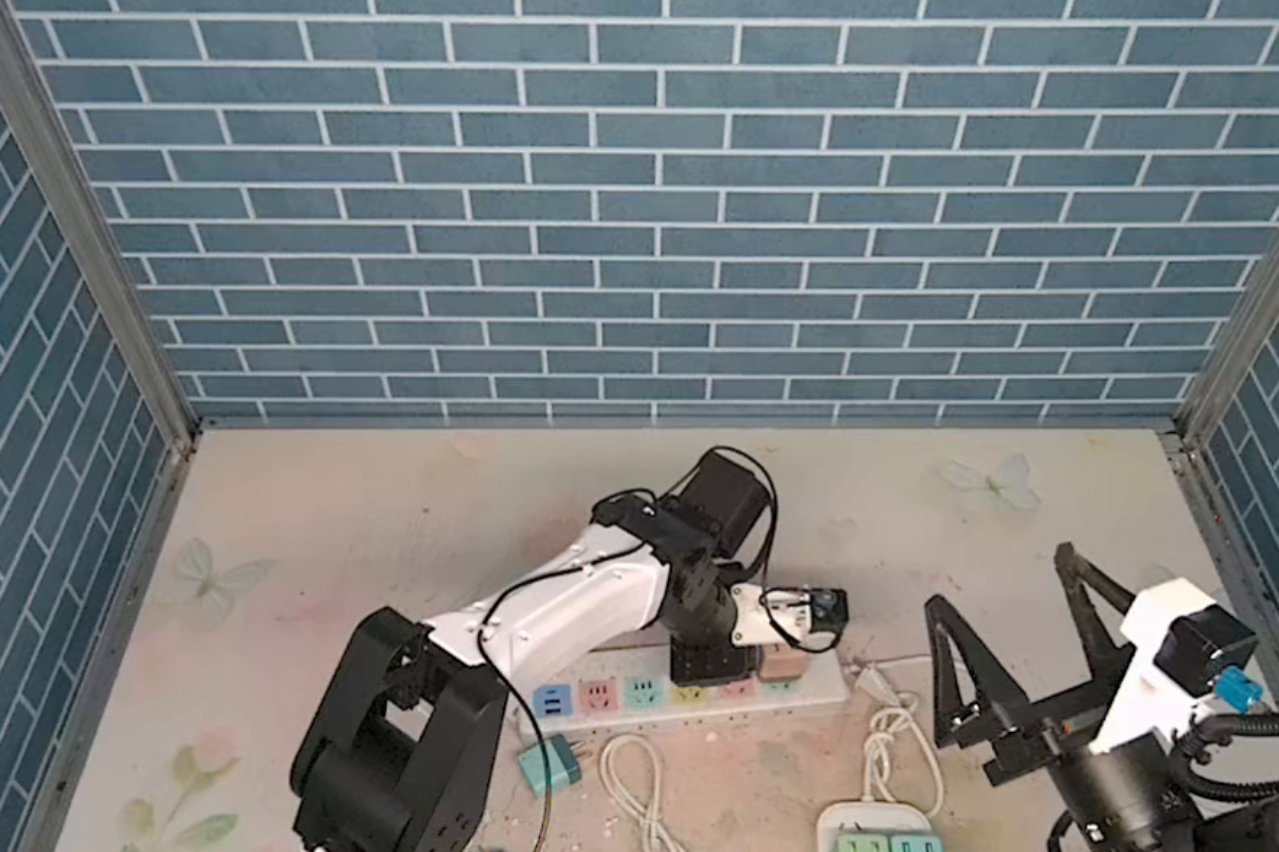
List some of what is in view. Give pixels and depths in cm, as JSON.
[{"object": "blue socket white cable", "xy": [633, 765], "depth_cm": 96.5}]
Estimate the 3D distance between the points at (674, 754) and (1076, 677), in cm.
39.8
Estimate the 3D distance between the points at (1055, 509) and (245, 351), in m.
0.91
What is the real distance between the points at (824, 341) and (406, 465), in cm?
49.1
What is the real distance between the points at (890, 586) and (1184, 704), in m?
0.61
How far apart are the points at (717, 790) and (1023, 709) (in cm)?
46.7
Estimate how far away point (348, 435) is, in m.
1.24
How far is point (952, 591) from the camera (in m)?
1.09
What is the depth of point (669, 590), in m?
0.71
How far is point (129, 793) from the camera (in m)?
0.95
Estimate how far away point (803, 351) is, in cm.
119.0
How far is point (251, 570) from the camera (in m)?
1.10
